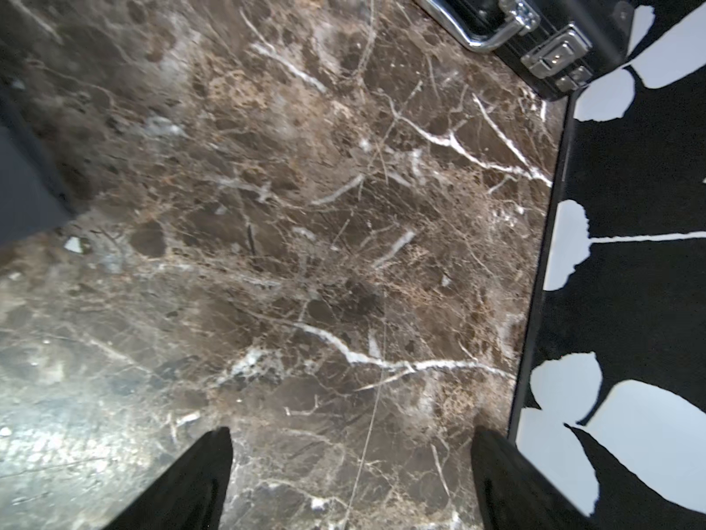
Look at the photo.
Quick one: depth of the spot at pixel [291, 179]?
I'd say 18.3cm.
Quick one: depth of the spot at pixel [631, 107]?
I'd say 34.4cm.
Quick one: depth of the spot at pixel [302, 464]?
I'd say 17.8cm.
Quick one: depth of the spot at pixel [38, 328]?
I'd say 12.9cm.
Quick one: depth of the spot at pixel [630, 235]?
I'd say 30.5cm.
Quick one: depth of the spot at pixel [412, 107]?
I'd say 22.6cm.
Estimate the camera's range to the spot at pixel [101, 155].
That's 14.2cm.
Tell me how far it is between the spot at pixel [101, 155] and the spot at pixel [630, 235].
I'd say 43.5cm.
